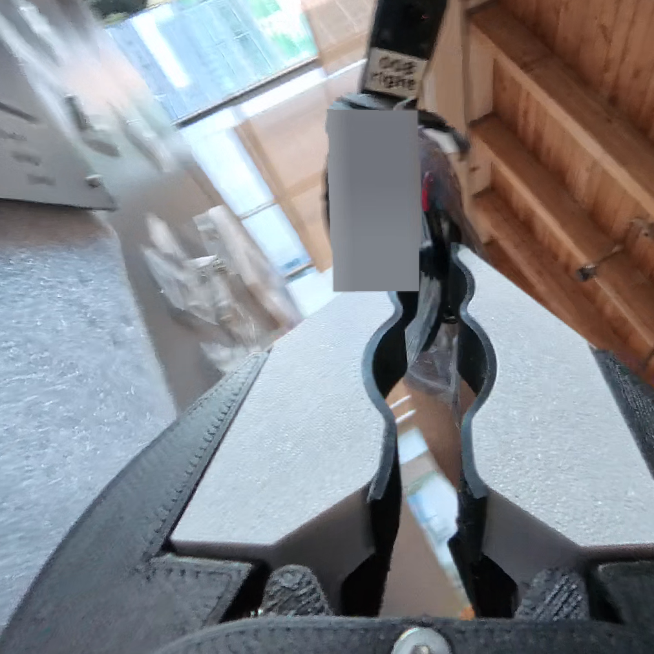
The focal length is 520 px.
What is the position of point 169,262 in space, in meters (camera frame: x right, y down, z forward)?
(-0.088, -0.041, 0.338)

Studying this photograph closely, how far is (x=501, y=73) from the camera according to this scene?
4.420m

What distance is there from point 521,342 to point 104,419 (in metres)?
0.122

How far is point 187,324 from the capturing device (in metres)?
0.302

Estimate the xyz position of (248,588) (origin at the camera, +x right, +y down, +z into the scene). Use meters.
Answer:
(-0.008, 0.030, 0.066)

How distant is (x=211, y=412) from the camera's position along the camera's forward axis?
90mm

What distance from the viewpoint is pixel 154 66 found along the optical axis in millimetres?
3853

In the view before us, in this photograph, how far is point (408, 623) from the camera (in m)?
0.054

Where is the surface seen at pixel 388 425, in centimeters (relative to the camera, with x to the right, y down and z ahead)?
(1.0, 1.5, 8.1)

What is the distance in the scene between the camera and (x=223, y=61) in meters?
3.964

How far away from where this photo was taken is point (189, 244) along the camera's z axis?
422 millimetres

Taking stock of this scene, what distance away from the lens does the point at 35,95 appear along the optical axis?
0.817 ft

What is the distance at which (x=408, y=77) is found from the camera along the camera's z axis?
0.352 m
